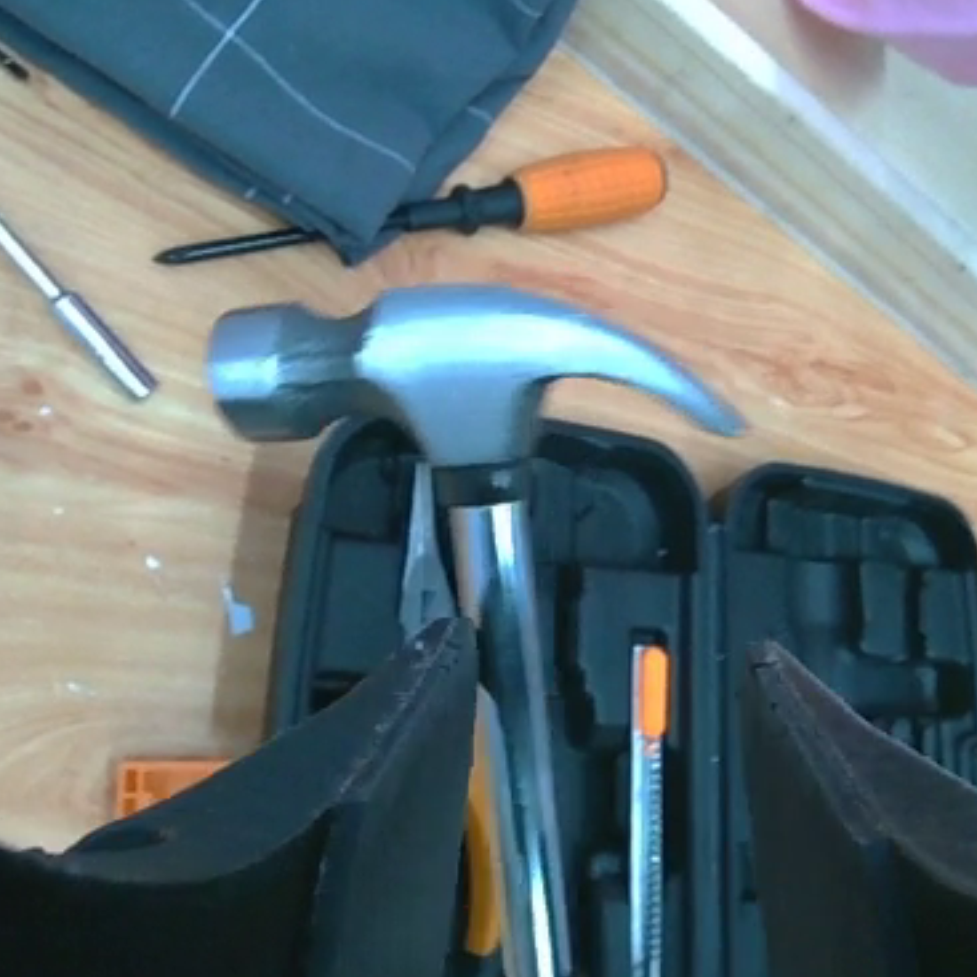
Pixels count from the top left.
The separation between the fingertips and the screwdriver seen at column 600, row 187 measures 0.269 metres.
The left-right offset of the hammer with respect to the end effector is 0.035 metres to the left.
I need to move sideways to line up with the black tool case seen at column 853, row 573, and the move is 0.095 metres to the right.
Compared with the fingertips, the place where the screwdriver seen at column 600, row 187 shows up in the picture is higher.
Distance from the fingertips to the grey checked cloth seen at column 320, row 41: 0.259 metres.
